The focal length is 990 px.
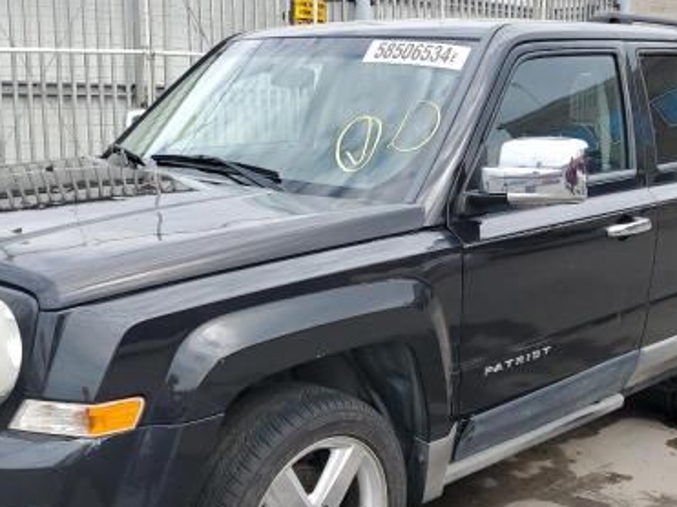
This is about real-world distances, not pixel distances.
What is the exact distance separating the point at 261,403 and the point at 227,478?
0.76 feet

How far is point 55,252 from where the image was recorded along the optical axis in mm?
2441

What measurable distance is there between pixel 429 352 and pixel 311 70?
128 cm

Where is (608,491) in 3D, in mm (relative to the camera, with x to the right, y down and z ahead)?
(1150, 1014, 4211)

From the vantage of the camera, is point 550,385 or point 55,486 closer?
point 55,486

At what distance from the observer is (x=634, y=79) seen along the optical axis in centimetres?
402

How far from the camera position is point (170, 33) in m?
10.0

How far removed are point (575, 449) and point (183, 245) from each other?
2831mm

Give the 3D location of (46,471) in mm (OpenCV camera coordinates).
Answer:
(-659, 491, 2203)

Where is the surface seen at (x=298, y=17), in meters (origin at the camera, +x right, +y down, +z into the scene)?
(-0.44, -2.54, 10.89)

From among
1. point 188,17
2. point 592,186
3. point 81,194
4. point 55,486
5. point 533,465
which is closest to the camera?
point 55,486

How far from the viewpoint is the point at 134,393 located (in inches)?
89.5

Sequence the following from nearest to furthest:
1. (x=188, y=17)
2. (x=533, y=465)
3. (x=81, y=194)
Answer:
(x=81, y=194), (x=533, y=465), (x=188, y=17)

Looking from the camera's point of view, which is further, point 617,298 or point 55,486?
point 617,298

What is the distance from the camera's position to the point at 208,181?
3.35m

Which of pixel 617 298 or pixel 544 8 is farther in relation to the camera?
pixel 544 8

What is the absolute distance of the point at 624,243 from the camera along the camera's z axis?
151 inches

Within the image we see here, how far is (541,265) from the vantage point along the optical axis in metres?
3.43

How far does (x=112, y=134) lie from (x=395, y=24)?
6.22m

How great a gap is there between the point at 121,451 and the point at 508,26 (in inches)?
83.3

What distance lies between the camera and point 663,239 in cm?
406

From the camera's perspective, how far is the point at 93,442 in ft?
7.32

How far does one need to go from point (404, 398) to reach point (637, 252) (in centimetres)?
140
